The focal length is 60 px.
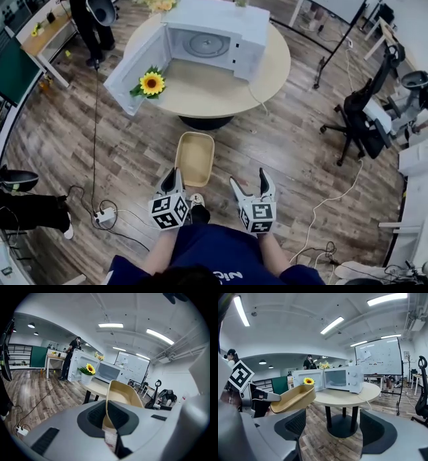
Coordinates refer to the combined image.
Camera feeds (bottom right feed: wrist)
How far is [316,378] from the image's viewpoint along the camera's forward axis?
2.263ft

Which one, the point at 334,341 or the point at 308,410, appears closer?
the point at 308,410

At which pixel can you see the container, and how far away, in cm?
(293, 397), 25.3 cm

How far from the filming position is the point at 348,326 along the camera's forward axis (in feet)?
7.857

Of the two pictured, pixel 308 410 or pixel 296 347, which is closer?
pixel 308 410

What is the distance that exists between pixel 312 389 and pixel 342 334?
4.426 meters

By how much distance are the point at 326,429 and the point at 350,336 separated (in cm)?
473.7

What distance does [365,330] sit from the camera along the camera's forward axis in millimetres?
2605

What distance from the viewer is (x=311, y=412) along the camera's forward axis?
1361 mm

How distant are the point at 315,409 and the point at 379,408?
169.4cm

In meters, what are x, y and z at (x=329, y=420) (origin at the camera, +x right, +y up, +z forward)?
(0.087, -0.707, 0.830)

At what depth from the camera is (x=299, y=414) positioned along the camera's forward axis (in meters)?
0.068

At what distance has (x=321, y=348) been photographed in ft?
12.356

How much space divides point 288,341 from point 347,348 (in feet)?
15.042

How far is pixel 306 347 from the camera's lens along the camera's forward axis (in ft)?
10.409

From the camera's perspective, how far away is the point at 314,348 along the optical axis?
347.7cm

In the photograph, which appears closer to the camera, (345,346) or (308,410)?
(308,410)

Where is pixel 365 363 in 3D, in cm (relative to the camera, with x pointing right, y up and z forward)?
(115.5, 39.8, 137.5)
